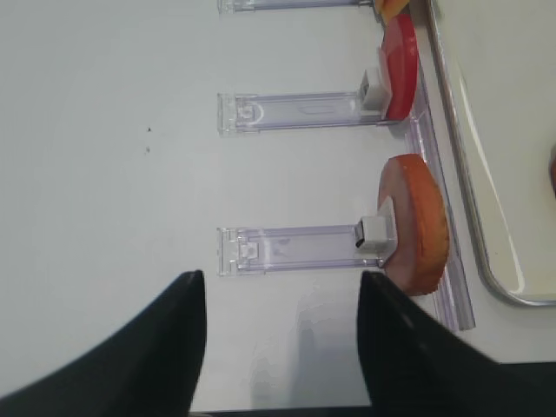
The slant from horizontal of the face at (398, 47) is 82°.
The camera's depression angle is 71°.
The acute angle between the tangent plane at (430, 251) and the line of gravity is 56°.
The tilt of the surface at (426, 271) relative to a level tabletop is 59°.
